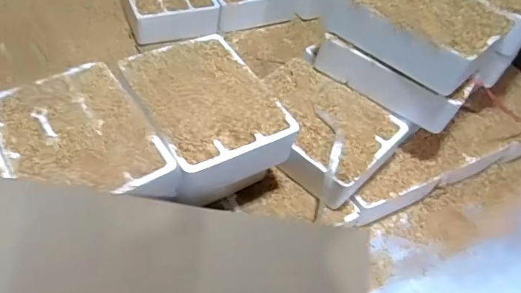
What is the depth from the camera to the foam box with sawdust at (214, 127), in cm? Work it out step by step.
Edge pixels: (180, 41), (246, 187)
True size across the line of sight ≈ 24.2 cm
Size in pixels = sqrt((246 - 180)^2 + (187 - 41)^2) = 160 px
Focal length ≈ 430 px
Distance from the camera = focal length * true size / size in pixels = 430 * 24.2 / 160 = 65.0 cm
